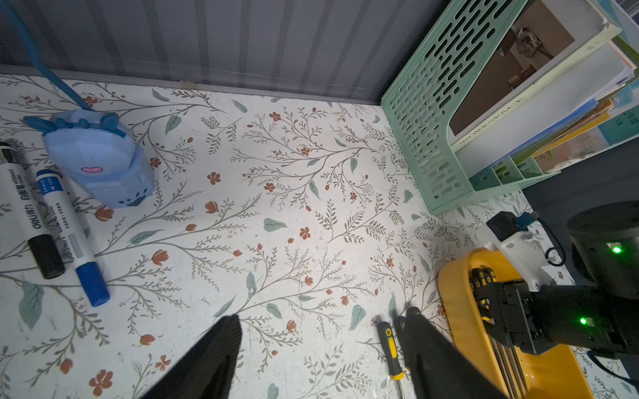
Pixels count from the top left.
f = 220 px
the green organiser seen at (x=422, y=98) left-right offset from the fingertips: right: 18.2 cm
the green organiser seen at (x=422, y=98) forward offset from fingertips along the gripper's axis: 36.0 cm
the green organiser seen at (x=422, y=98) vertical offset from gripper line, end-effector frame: up: 5.8 cm
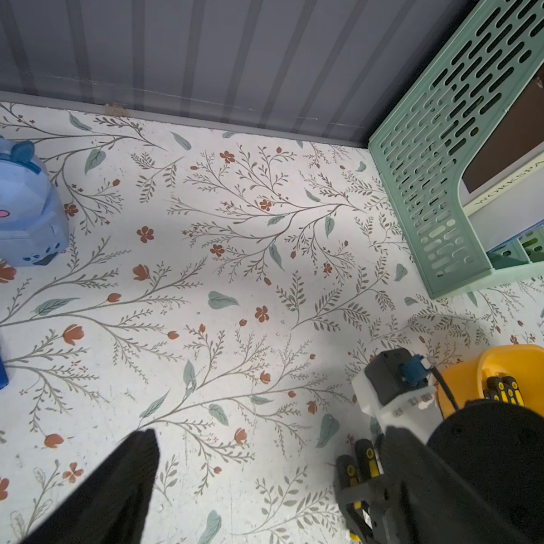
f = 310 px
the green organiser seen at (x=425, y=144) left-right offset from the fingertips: right: 20.7 cm
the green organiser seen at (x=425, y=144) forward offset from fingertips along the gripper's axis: 36.0 cm
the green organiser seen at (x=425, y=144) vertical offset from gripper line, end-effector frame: up: 4.8 cm
